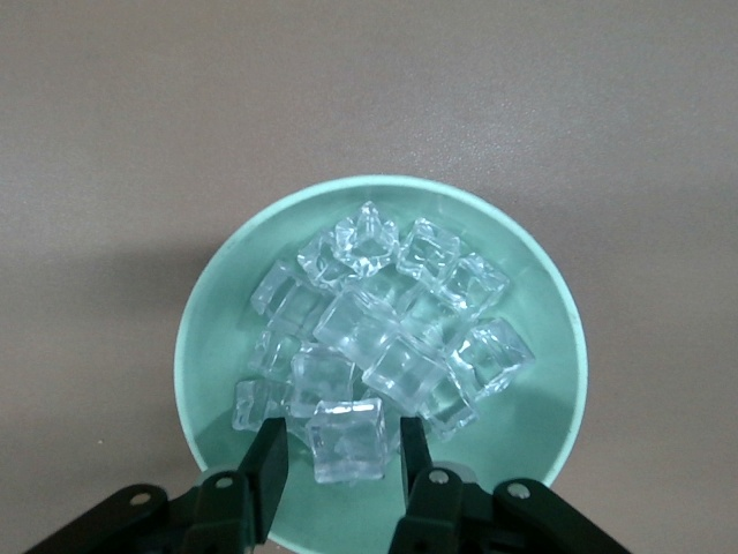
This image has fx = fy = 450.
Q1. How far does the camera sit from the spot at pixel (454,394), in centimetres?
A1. 17.0

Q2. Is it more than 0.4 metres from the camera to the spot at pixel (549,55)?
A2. no

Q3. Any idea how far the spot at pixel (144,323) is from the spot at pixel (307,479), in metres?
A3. 0.099

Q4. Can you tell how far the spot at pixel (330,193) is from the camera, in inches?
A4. 5.5

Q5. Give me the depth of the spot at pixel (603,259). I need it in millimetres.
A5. 190

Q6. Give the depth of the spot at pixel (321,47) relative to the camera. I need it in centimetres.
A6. 18.0

